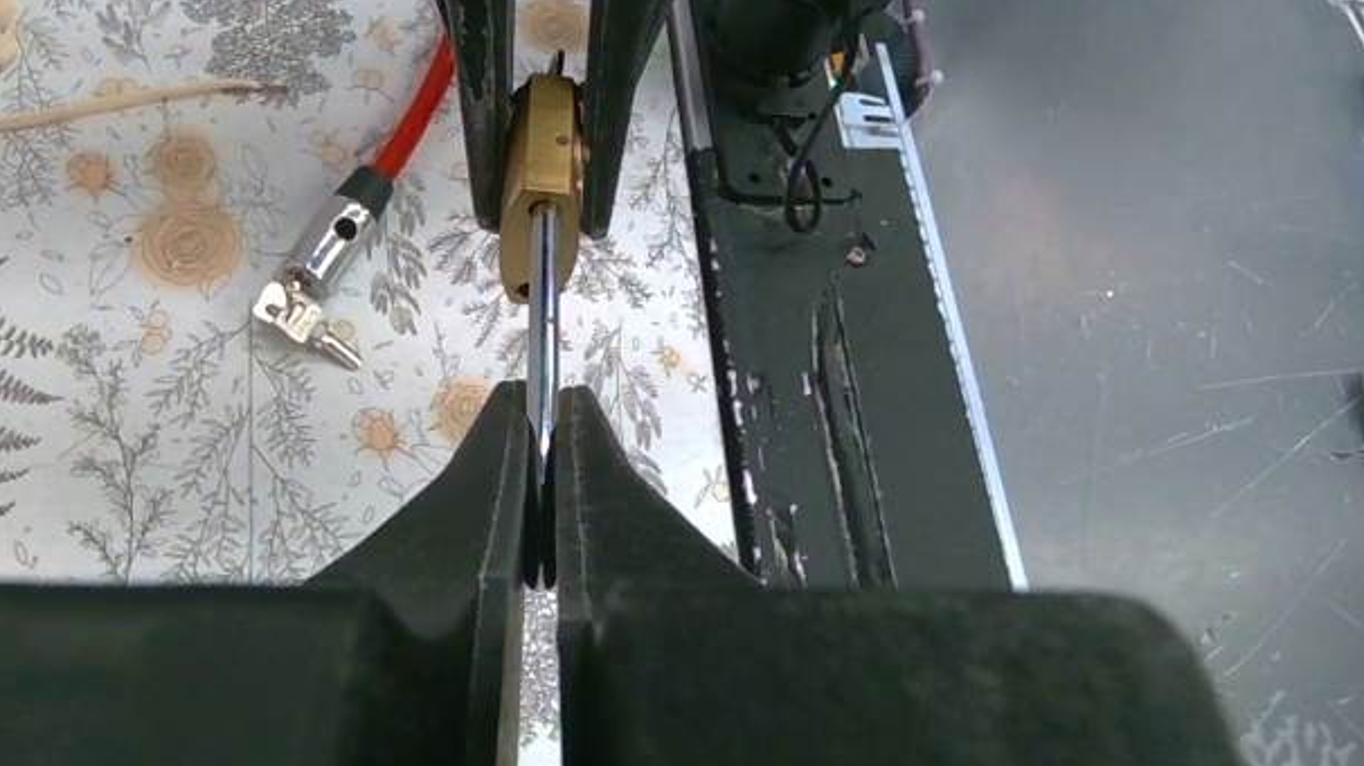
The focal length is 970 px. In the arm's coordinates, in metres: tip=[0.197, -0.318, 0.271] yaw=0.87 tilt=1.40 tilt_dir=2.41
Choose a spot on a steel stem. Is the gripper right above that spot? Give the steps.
Steel stem: at (543, 318)
Going straight down, the gripper lands at: (546, 400)
Error right in the picture ≈ -0.003 m
Error up in the picture ≈ 0.008 m
Picture right, in the arm's axes = (cos(yaw), sin(yaw)) = (cos(0.87), sin(0.87)) = (0.645, 0.764)
Picture up, in the arm's axes = (-sin(yaw), cos(yaw)) = (-0.764, 0.645)
Move = error right × picture right + error up × picture up = -0.003 × (0.645, 0.764) + 0.008 × (-0.764, 0.645) = (-0.008, 0.003) m
New position = tip + move = (0.197, -0.318) + (-0.008, 0.003) = (0.189, -0.315) m
Length of the move = √((-0.008)² + 0.003²) = 0.009 m
Lined up (within 0.02 m)? 0.009 < 0.02, so yes
